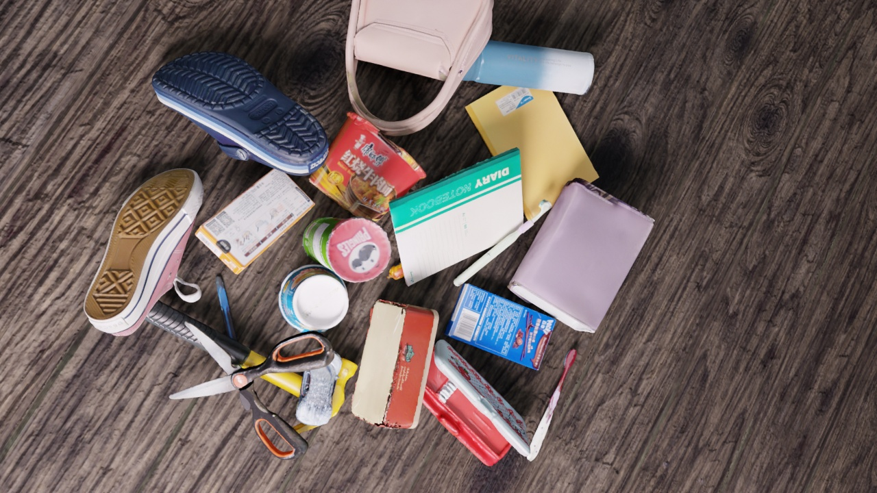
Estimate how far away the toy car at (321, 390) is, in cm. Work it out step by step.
Opposite edges: (334, 354), (320, 425)
Actual size across the view ≈ 9.8 cm
Size in the image = √((334 − 320)² + (425 − 354)²) = 72 px
Focal length ≈ 630 px
Distance from the camera = focal length × actual size ÷ size in the image = 630 × 9.8 ÷ 72 = 85.8 cm
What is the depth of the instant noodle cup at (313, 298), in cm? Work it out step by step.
Opposite edges: (278, 298), (348, 298)
Actual size across the view ≈ 9.5 cm
Size in the image = 348 − 278 = 70 px
Distance from the camera = focal length × actual size ÷ size in the image = 630 × 9.5 ÷ 70 = 85.5 cm
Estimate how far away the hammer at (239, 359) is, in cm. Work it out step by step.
Opposite edges: (146, 316), (350, 378)
Actual size across the view ≈ 28.6 cm
Size in the image = √((350 − 146)² + (378 − 316)²) = 213 px
Distance from the camera = focal length × actual size ÷ size in the image = 630 × 28.6 ÷ 213 = 84.6 cm
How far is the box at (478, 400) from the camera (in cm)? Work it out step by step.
Opposite edges: (431, 356), (528, 454)
Actual size across the view ≈ 19.9 cm
Size in the image = √((528 − 431)² + (454 − 356)²) = 138 px
Distance from the camera = focal length × actual size ÷ size in the image = 630 × 19.9 ÷ 138 = 90.8 cm
